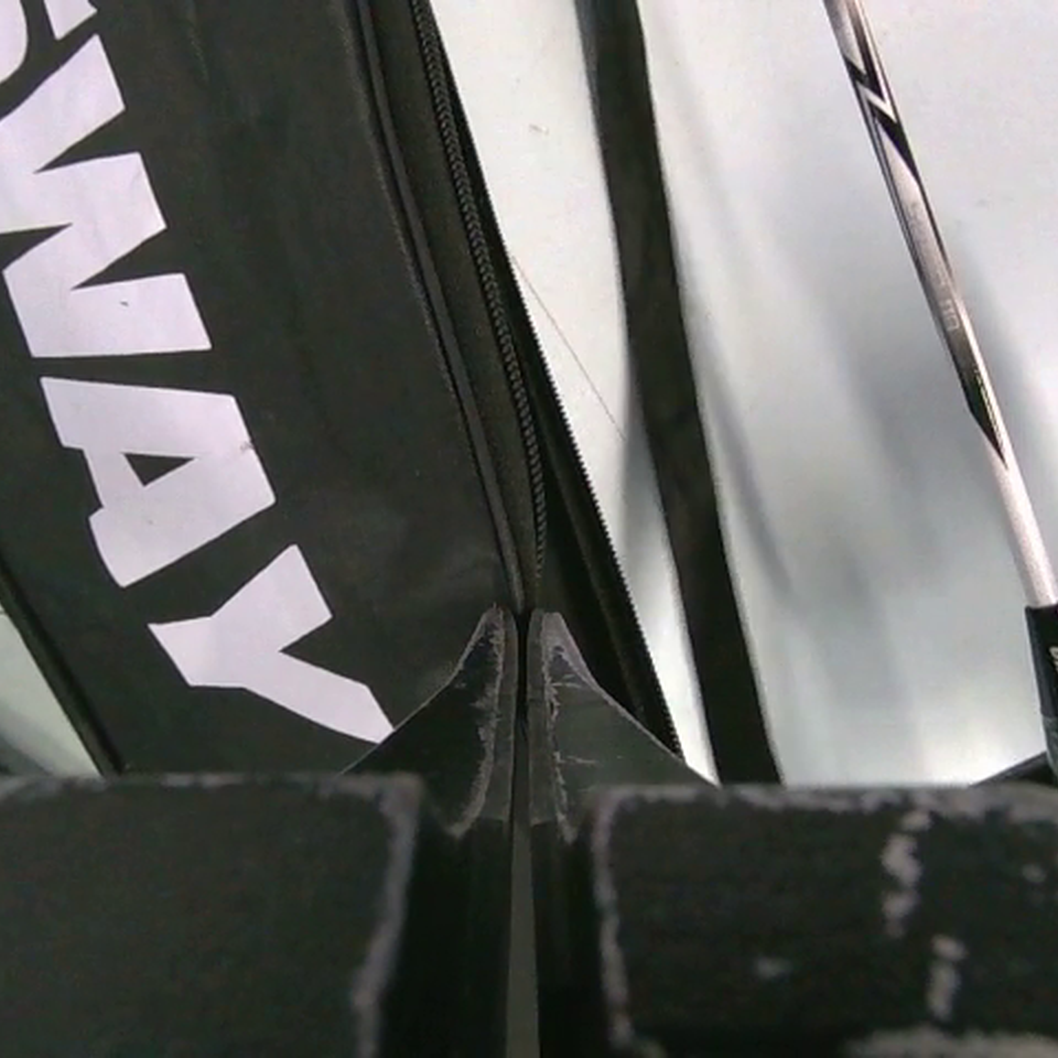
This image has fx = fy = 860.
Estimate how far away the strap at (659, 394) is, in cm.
26.6
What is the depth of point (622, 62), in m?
0.250
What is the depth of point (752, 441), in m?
0.267
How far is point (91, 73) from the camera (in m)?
0.211
